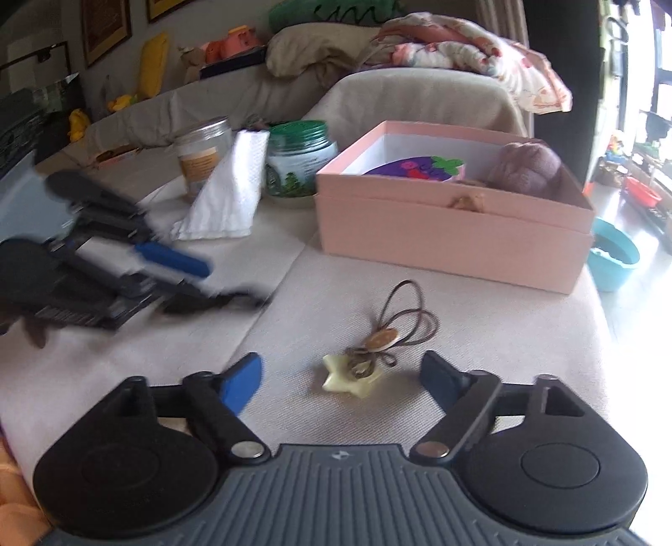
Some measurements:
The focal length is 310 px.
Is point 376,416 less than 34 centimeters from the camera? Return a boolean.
True

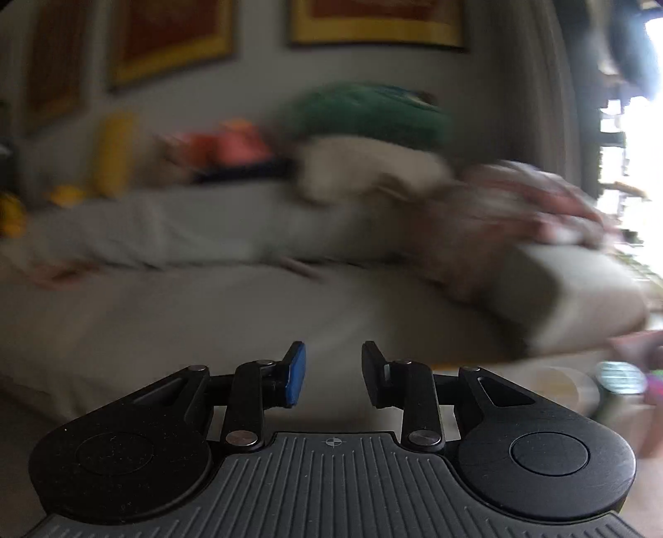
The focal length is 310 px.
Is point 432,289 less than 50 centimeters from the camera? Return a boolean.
False

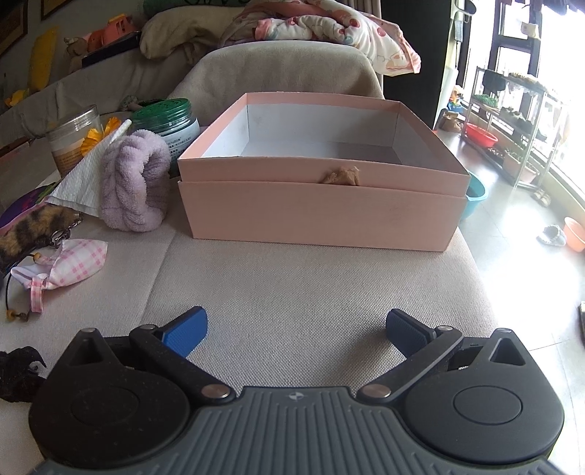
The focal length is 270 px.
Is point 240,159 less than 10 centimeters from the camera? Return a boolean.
False

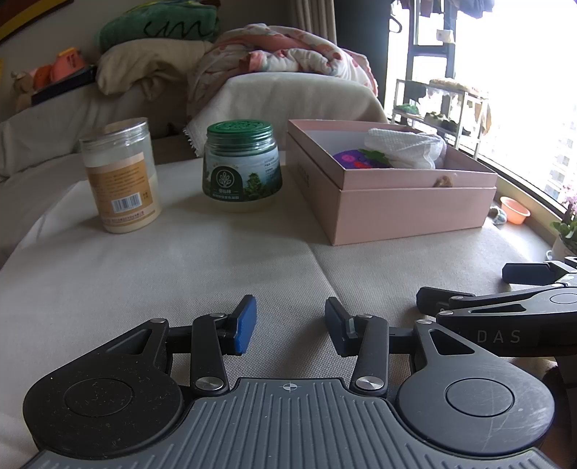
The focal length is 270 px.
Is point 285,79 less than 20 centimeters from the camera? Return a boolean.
False

